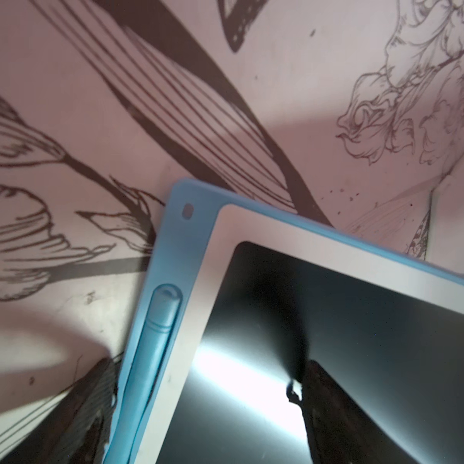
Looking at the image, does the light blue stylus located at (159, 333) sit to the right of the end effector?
Nope

